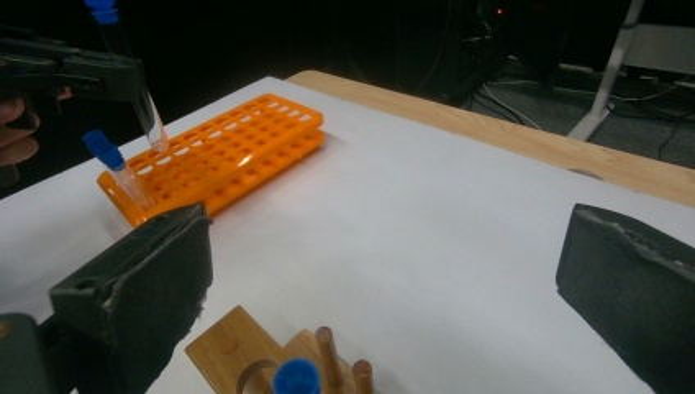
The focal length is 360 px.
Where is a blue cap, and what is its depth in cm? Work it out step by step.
Pixel: (300, 376)
Edges: (276, 375), (318, 375)
Size in the image = 318 - 276 = 42 px
Real size ≈ 1.5 cm
Depth = focal length * real size / size in the image = 360 * 1.5 / 42 = 12.9 cm
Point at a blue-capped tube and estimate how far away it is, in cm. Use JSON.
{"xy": [100, 146], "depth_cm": 29.5}
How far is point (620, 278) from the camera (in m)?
0.069
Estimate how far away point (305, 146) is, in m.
0.442
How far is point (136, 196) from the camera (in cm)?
33.3
